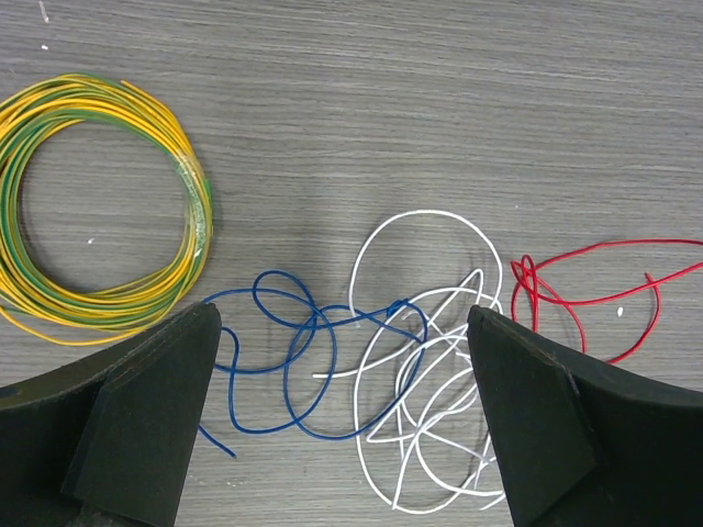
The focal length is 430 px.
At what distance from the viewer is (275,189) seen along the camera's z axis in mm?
238

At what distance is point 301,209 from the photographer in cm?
24.0

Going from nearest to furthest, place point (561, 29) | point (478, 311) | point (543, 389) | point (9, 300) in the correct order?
point (543, 389), point (478, 311), point (9, 300), point (561, 29)

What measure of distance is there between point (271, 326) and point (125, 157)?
11.9cm

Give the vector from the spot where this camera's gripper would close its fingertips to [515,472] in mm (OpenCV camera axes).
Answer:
(45, 34, -41)

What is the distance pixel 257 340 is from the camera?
0.789ft

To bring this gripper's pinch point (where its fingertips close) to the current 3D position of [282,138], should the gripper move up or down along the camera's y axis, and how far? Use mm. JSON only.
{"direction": "up", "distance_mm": 88}

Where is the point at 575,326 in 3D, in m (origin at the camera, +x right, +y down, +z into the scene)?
(0.137, 0.038, 0.265)

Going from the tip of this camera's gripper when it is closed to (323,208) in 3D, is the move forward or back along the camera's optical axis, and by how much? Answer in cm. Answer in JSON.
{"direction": "forward", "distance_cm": 9.2}

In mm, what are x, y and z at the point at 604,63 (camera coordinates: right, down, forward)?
(153, -123, 259)

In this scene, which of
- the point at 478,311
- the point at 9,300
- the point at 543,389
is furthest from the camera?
the point at 9,300

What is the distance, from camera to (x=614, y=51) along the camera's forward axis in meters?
0.260

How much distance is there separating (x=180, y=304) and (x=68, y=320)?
2.08 inches

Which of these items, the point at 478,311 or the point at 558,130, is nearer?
the point at 478,311

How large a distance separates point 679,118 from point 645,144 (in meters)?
0.029

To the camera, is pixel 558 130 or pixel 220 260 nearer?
pixel 220 260

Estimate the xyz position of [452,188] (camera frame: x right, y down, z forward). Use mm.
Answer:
(58, -45, 251)

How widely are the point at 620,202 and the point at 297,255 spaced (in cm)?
20.1

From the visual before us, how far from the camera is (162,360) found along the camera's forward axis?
0.104 m

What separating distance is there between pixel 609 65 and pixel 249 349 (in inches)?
10.74

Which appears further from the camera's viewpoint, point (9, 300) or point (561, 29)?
point (561, 29)

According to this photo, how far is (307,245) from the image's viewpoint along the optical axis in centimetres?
24.2

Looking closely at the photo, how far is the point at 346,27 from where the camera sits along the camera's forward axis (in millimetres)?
239

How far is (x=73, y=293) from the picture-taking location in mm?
216

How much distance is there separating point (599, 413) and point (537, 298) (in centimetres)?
19.8

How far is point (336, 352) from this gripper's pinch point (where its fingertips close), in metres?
0.101

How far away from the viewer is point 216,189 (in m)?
0.234
